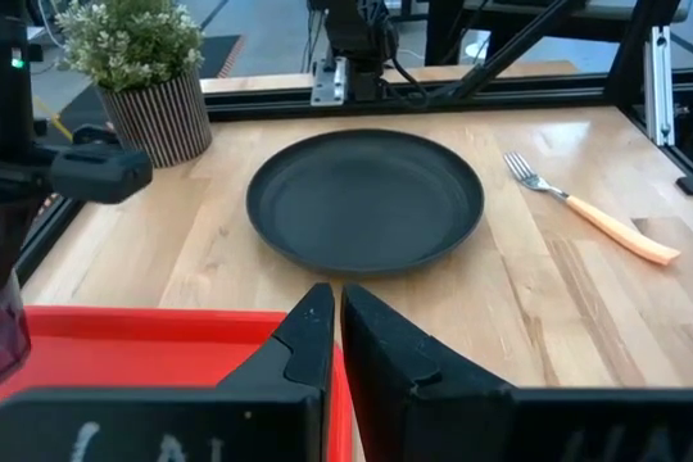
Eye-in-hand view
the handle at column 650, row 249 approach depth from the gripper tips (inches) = 10
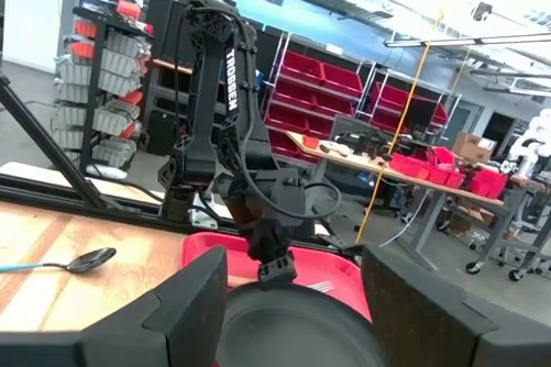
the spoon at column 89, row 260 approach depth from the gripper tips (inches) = 13
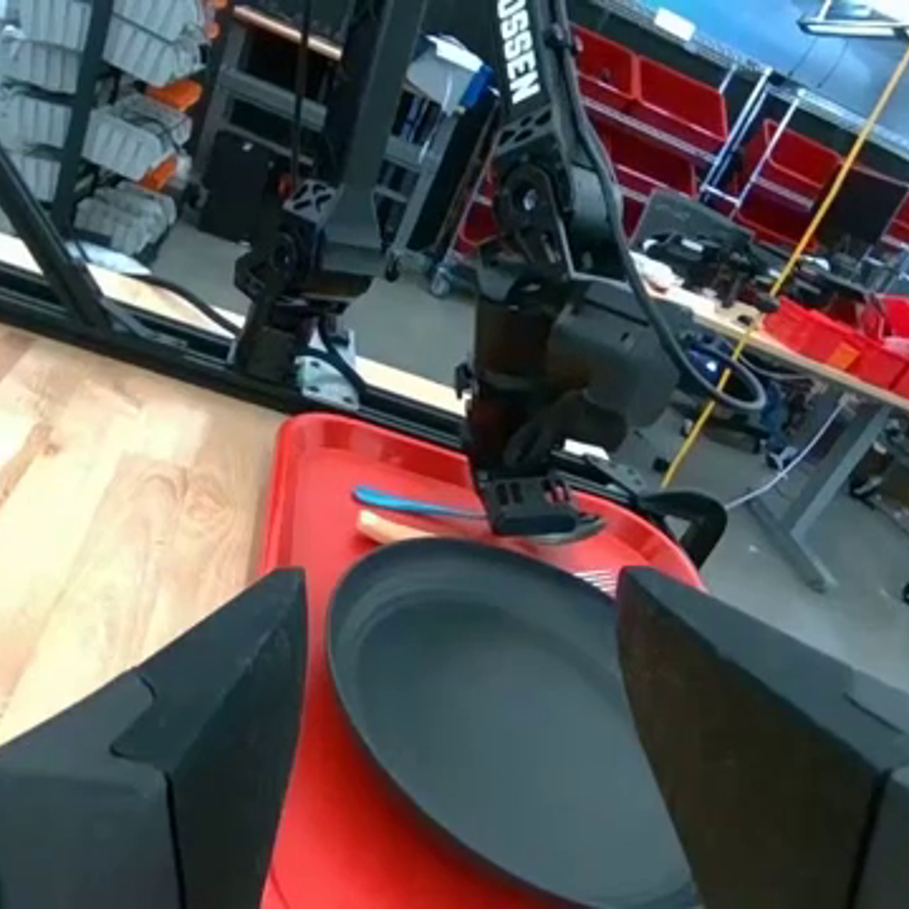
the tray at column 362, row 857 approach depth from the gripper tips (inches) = 6
